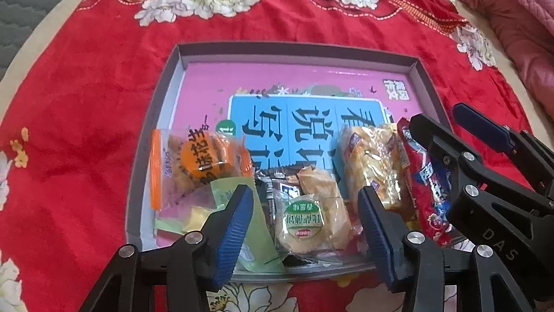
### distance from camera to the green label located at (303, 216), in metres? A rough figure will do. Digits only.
0.15

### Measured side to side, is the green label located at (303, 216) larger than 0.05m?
no

